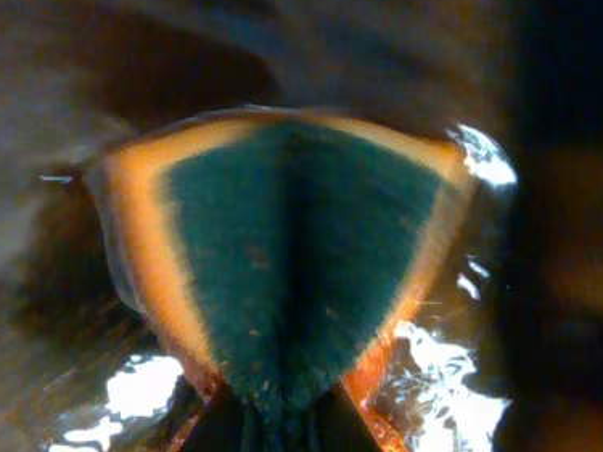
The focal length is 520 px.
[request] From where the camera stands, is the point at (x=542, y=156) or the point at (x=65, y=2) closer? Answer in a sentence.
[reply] The point at (x=65, y=2) is nearer.
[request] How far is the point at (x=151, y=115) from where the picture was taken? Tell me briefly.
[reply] 8.6 centimeters.
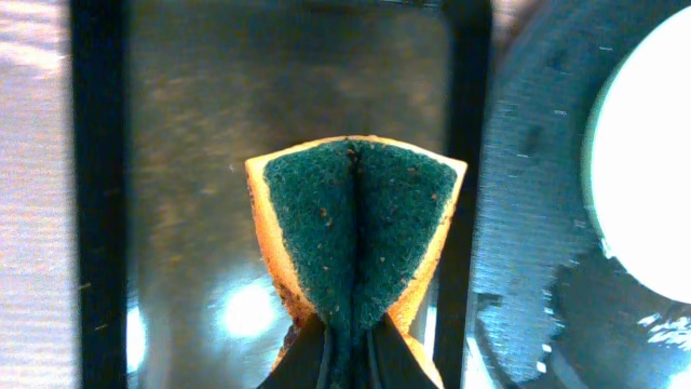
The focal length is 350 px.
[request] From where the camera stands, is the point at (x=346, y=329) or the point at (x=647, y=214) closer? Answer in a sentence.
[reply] The point at (x=346, y=329) is nearer.
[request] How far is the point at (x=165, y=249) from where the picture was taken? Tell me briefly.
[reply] 19.0 centimeters.
